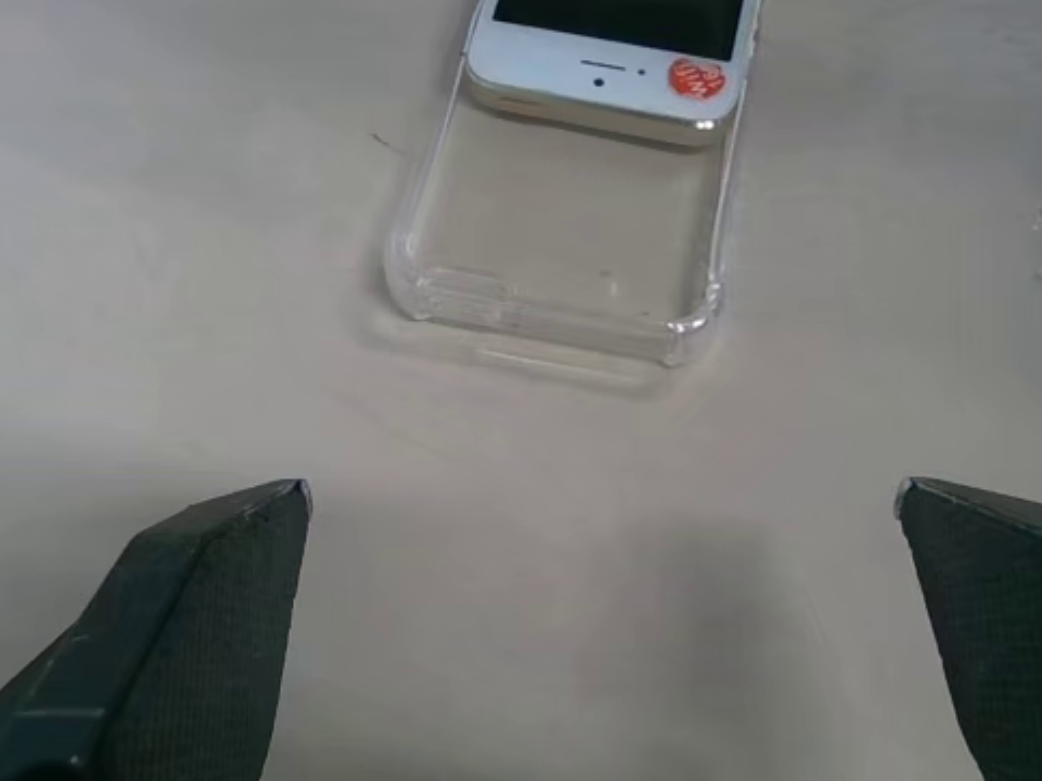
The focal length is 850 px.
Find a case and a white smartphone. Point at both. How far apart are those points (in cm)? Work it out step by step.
Case: pixel (568, 238), depth: about 15.6 cm
White smartphone: pixel (631, 44), depth: about 17.0 cm
Offset in the image plane: about 4.5 cm
Depth offset = 17.0 - 15.6 = 1.4 cm
Straight-line distance = sqrt(offset in the image plane^2 + depth offset^2) = sqrt(4.5^2 + 1.4^2) = 4.7 cm
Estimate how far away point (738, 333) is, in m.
0.147
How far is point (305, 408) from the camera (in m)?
0.138
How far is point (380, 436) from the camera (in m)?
0.137
